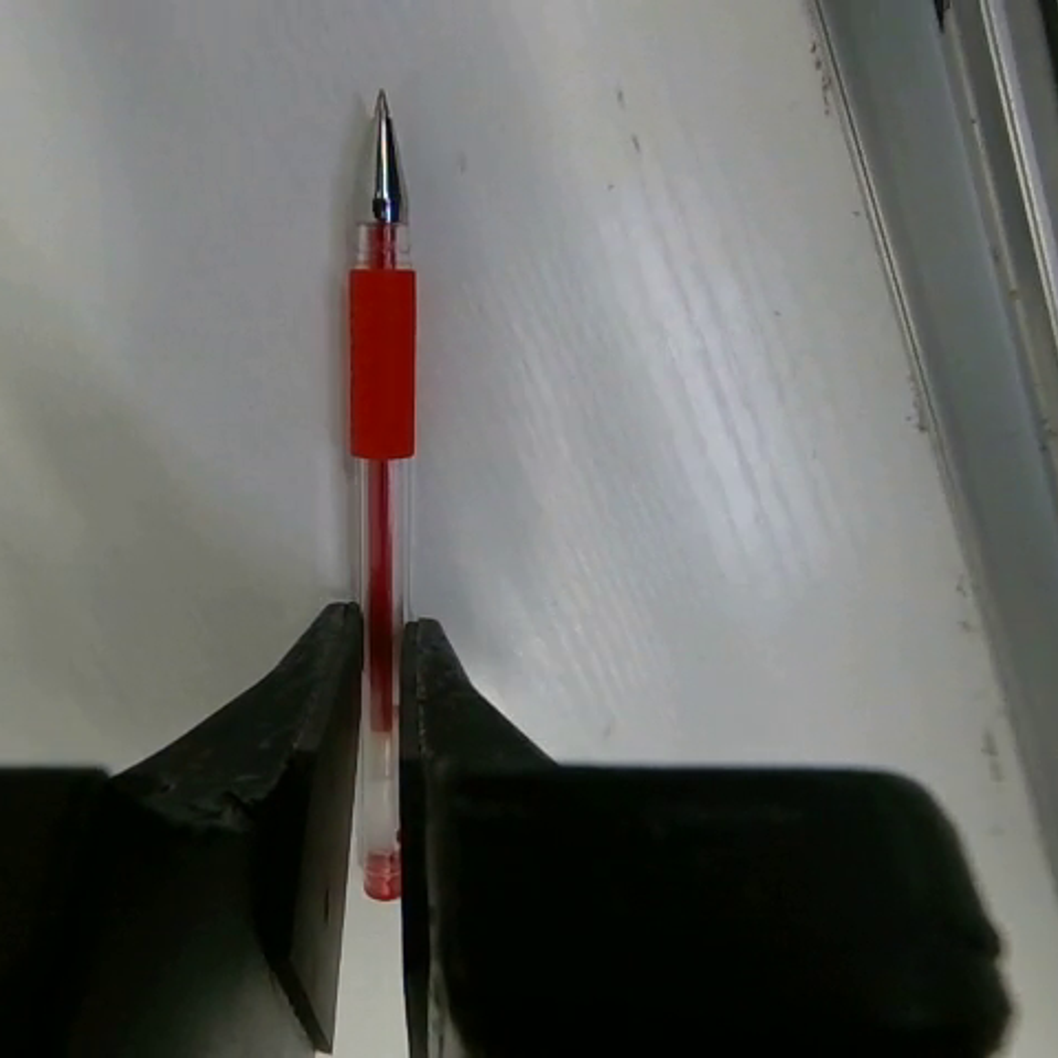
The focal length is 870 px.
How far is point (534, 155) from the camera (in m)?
0.137
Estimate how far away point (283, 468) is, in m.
0.145
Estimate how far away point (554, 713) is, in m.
0.164
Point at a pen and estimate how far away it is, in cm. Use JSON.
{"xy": [380, 281], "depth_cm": 13.4}
